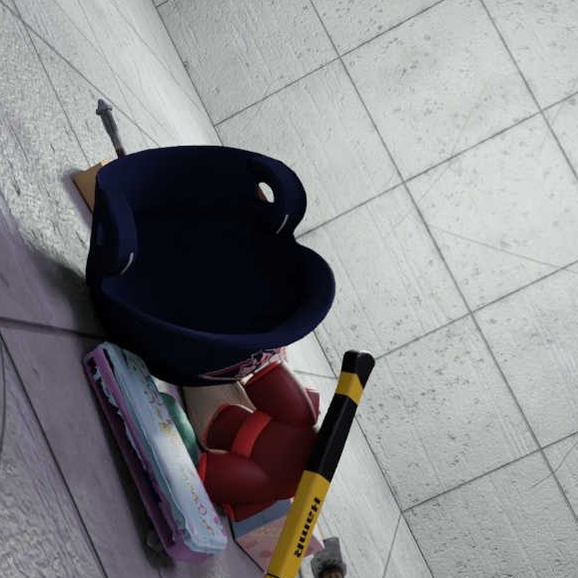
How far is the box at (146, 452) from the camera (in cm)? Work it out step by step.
Edge pixels: (102, 344), (204, 561)
Actual size ≈ 21.4 cm
Size in the image = √((204 - 102)² + (561 - 344)²) = 240 px
Focal length ≈ 920 px
Distance from the camera = focal length · actual size / size in the image = 920 · 21.4 / 240 = 82.0 cm
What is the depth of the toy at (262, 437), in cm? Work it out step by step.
Edge pixels: (208, 495), (317, 393)
Actual size ≈ 15.5 cm
Size in the image = √((317 - 208)² + (495 - 393)²) = 149 px
Distance from the camera = focal length · actual size / size in the image = 920 · 15.5 / 149 = 95.7 cm
